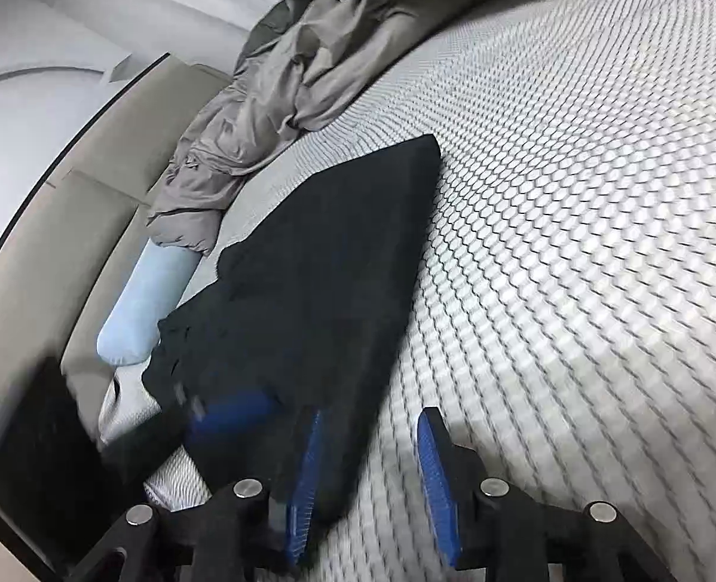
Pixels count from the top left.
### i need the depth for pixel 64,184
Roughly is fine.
Depth: 46 in.

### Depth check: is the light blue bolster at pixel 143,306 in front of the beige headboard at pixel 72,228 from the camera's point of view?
yes

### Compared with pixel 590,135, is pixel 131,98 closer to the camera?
no

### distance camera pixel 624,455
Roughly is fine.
It's about 4 in away.

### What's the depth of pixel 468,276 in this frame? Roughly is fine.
Somewhere near 8 in.

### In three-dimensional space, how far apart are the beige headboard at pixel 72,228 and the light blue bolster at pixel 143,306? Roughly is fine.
roughly 27 in

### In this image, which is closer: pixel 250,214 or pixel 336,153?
Closer: pixel 336,153

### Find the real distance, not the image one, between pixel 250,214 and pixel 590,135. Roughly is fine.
I get 27 in.

